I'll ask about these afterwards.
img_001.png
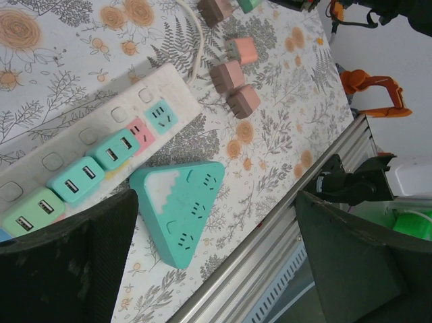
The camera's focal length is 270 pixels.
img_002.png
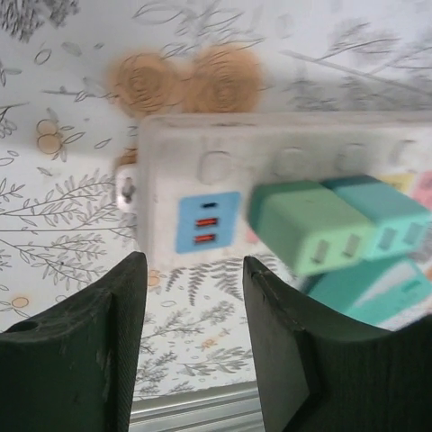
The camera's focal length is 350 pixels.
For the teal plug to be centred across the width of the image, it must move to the left.
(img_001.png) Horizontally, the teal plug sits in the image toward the left.
